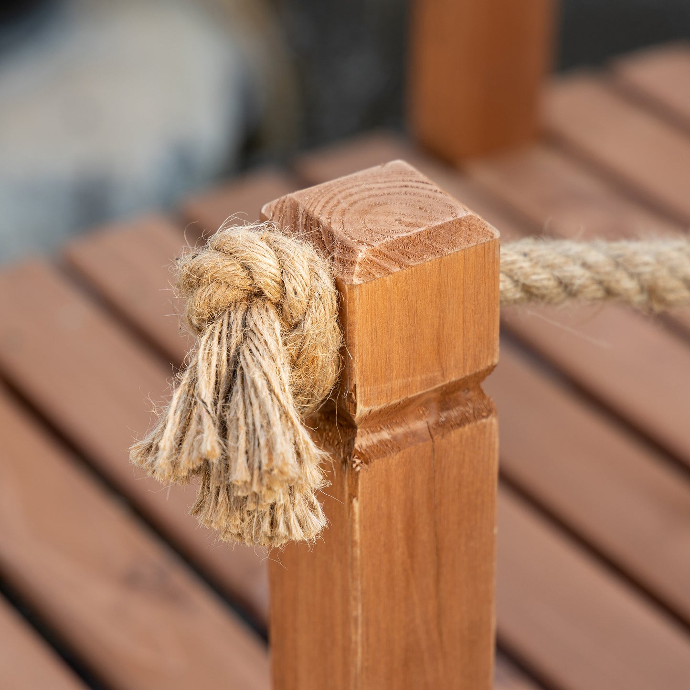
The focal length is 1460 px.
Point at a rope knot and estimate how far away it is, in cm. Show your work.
Position in the image: (252, 386)
Opposite edges: (241, 541), (263, 223)
Apparent size = √((263 − 241)² + (541 − 223)²) = 319 px
True size ≈ 13.5 cm
Depth = focal length × true size / apparent size = 1460 × 13.5 / 319 = 61.8 cm
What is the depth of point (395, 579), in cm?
69.5
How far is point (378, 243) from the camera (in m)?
0.637
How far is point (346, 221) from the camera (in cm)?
65.5
